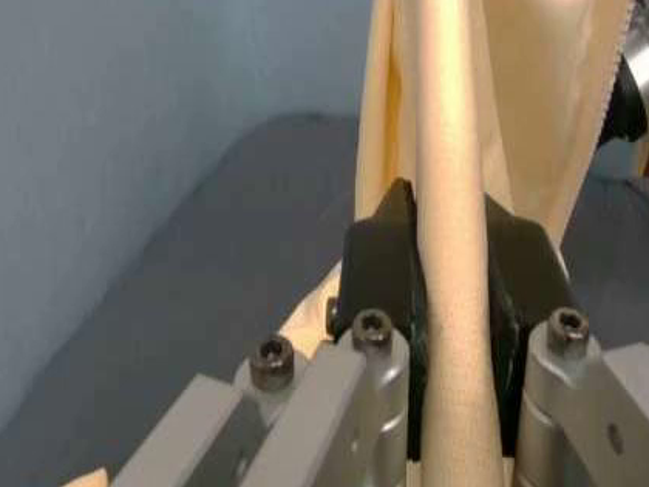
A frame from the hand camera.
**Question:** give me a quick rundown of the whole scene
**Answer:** A gripper with black fingers and grey metal linkages is at the bottom, with pale yellow fabric running up between and behind the fingers. Behind it are a dark grey surface and a plain blue-grey one. Part of another black and metallic object shows at the right edge.

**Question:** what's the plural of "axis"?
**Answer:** The plural of "axis" is "axes".

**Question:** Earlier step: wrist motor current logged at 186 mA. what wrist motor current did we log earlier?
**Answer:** The wrist motor current was logged at 186 mA.

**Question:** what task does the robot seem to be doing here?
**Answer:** It seems to be handling a piece of cream-yellow cloth, with a fold of it between the gripper fingers.

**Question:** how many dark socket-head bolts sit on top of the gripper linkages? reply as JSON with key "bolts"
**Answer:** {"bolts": 3}

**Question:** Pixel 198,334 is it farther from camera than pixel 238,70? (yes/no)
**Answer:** no

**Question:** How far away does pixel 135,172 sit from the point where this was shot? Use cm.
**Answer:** 66.3

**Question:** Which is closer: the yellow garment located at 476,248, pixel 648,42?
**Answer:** yellow garment located at 476,248

